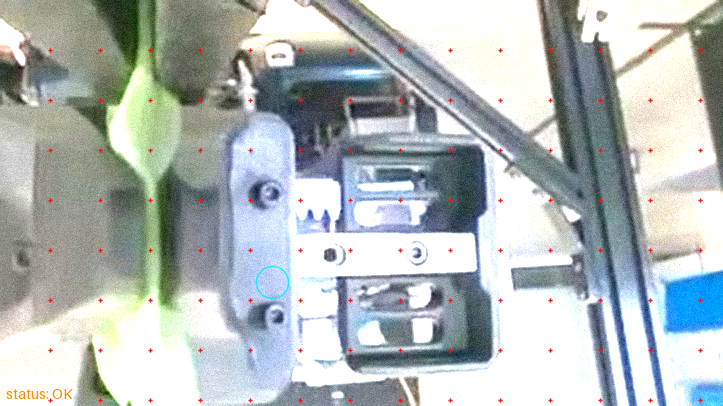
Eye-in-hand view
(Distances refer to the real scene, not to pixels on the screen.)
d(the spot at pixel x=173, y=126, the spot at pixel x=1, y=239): 57 mm
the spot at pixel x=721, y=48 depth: 2947 mm
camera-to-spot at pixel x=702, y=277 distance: 3886 mm
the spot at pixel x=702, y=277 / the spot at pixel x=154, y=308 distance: 4116 mm
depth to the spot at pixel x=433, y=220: 188 mm
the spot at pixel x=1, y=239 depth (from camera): 132 mm
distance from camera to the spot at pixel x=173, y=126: 96 mm
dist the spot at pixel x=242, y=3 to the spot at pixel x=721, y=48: 3176 mm
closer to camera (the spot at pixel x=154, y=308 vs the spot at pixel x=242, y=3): The spot at pixel x=242, y=3
